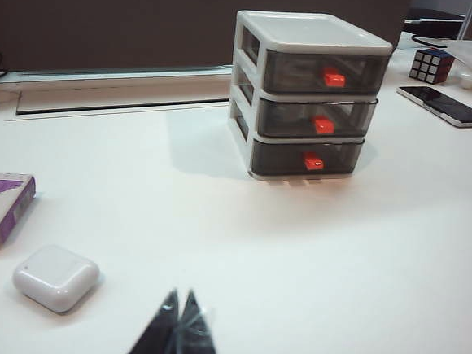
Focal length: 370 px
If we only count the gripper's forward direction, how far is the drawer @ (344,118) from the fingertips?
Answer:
The forward distance from the fingertips along the approach axis to the drawer @ (344,118) is 30.4 cm.
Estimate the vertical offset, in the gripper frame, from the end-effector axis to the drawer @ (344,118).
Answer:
The TCP, moving up or down in the gripper's own frame to center on the drawer @ (344,118), needs to go 7.4 cm down.
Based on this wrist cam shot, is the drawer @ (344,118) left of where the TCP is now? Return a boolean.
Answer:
false
